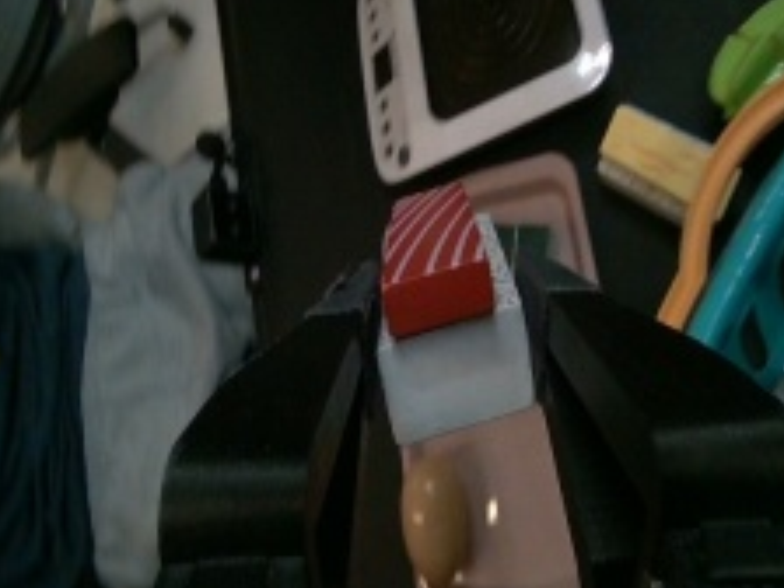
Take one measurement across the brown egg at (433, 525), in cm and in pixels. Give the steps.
True span ≈ 4.2 cm
Endpoints: (403, 529), (469, 522)
Span in pixels = √((469 - 403)² + (529 - 522)²) = 66 px
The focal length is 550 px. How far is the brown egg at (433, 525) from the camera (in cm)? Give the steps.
Distance from the camera = focal length × true span / span in pixels = 550 × 4.2 / 66 = 35.0 cm
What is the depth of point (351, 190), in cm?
44.8
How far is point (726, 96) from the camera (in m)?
0.312
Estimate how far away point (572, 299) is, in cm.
11.2
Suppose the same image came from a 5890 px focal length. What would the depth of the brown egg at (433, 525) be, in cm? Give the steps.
Distance from the camera = focal length × true span / span in pixels = 5890 × 4.2 / 66 = 374.8 cm
